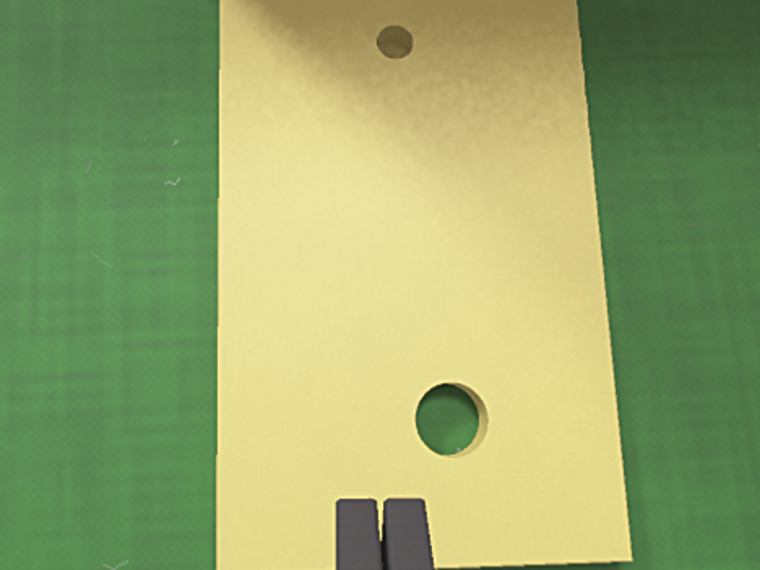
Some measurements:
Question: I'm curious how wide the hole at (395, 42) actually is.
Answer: 0.011 m

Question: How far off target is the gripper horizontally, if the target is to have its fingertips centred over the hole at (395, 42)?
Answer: 0.125 m

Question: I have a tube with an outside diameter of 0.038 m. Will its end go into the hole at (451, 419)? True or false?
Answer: False

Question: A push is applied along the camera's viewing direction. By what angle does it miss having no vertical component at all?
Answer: 78°

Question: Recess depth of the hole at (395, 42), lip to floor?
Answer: 0.008 m

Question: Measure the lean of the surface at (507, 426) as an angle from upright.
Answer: 90°

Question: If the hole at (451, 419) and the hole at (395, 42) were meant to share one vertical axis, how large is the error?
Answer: 0.107 m

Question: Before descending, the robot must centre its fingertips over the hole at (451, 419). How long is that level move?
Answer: 0.031 m

